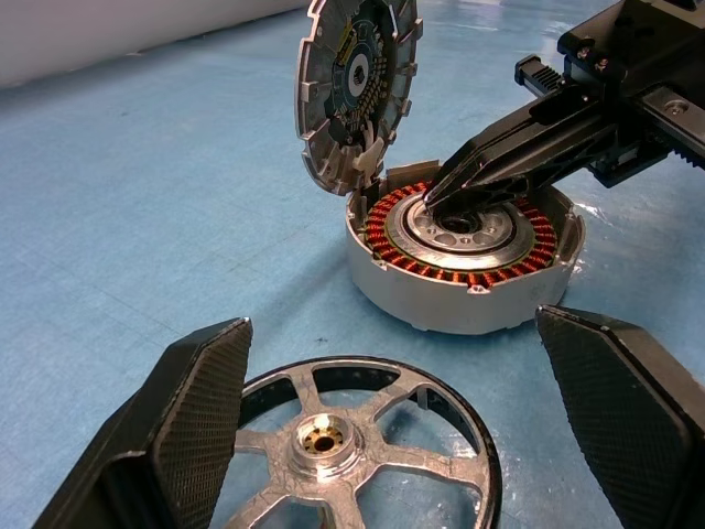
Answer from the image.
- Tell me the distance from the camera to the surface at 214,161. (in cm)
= 29.2
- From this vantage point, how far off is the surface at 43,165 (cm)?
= 29.6
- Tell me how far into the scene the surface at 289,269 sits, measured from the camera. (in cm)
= 20.1
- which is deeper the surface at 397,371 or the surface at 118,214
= surface at 118,214
